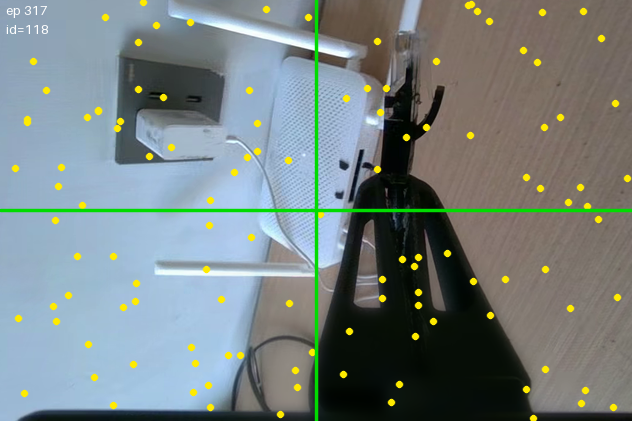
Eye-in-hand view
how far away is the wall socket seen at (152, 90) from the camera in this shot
Its depth is about 0.319 m.
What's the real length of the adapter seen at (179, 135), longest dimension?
About 0.071 m, I think.
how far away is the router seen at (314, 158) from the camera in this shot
Maybe 0.393 m.
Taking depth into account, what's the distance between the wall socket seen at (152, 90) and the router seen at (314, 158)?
The distance is about 0.150 m.
